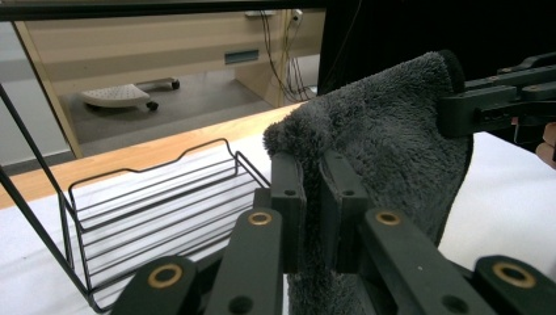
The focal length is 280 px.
Prompt: Where along the depth axis is the surface at (327, 47), counting from the camera?
Response: 1560 millimetres

Prompt: How far apart, point to point, are the surface at (184, 246) and the surface at (366, 164)?
Response: 249 millimetres

Prompt: what depth is the surface at (316, 292) at
Response: 96 millimetres

Prompt: Roughly how far is the surface at (185, 188) from the surface at (316, 292) in the actual scene?
Response: 318 millimetres

Prompt: Give the 3D distance separating the surface at (99, 221) and the surface at (327, 47).
Response: 1486 millimetres

Prompt: Estimate the depth separation of the surface at (184, 246) relative to the surface at (523, 64).
Response: 115 millimetres

